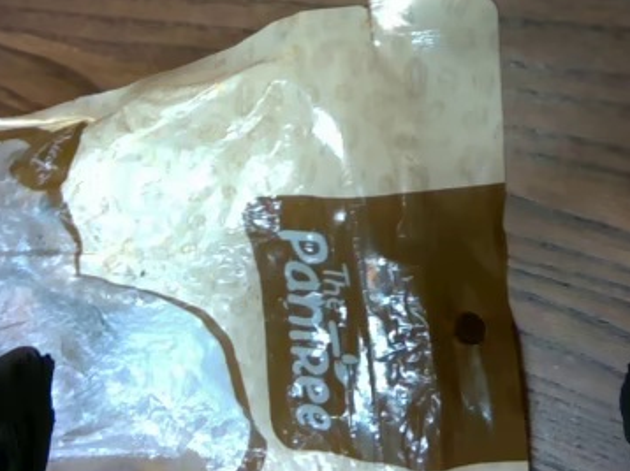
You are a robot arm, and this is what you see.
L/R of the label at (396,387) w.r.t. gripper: right
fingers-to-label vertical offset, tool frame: down by 3 centimetres
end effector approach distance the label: 3 centimetres
